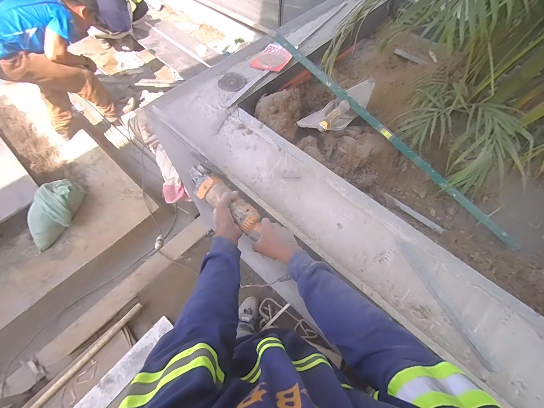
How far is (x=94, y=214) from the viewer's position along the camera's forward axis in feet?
5.45

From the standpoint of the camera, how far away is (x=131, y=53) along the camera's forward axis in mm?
2251

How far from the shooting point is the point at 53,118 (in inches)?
70.86

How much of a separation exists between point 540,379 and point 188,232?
1.63 meters

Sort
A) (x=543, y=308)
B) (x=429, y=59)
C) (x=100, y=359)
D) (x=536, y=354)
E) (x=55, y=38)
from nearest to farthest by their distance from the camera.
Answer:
(x=536, y=354), (x=543, y=308), (x=429, y=59), (x=100, y=359), (x=55, y=38)

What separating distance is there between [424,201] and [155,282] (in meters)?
1.46

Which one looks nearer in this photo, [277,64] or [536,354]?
[536,354]

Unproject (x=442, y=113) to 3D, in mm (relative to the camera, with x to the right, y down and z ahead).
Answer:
(492, -262, 681)

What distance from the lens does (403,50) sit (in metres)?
1.08

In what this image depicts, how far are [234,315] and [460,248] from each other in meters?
0.66

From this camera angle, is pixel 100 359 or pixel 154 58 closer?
pixel 100 359

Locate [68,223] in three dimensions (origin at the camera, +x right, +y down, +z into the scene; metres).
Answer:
(-1.336, 0.126, 1.552)

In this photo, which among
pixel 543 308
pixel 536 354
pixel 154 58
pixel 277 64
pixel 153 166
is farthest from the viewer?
pixel 154 58

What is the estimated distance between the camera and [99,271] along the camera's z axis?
64.80 inches

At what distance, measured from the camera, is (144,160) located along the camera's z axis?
201.0 centimetres

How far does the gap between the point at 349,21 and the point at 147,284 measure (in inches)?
61.55

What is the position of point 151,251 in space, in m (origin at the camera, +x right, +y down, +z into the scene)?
(-0.903, 0.359, 1.773)

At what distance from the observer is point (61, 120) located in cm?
181.5

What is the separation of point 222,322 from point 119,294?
133.9 cm

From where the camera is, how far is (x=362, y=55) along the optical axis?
1.11 metres

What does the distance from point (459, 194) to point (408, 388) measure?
614 mm

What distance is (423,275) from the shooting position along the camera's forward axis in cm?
56.9
